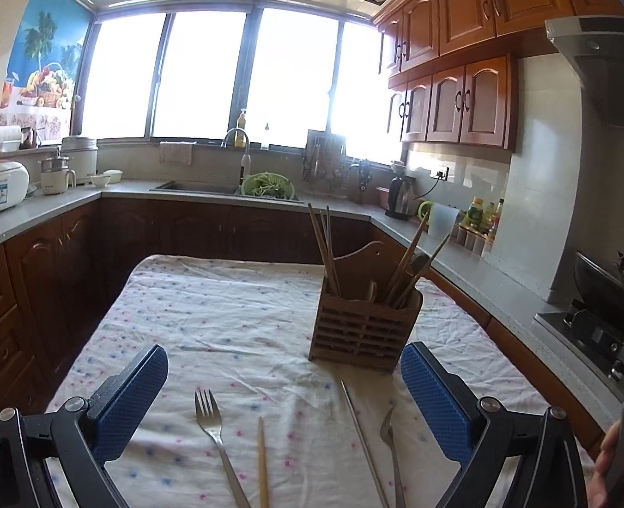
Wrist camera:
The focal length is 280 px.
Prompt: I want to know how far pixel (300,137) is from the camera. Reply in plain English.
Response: Looking through the camera, pixel (300,137) is about 2.0 meters away.

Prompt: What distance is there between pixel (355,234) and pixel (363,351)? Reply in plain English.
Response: distance from pixel (355,234) to pixel (363,351) is roughly 1.1 meters

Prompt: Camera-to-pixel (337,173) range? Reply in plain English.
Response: From where the picture was taken, pixel (337,173) is about 1.7 meters away.

